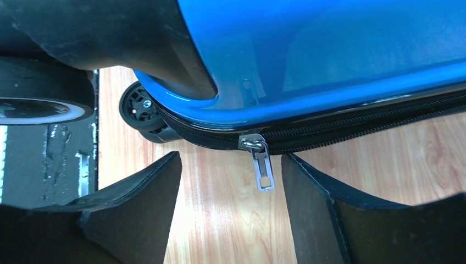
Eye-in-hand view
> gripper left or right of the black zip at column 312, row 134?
left
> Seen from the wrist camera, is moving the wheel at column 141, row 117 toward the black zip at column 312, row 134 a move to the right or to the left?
right
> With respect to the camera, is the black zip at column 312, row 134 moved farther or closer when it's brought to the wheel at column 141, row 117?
farther
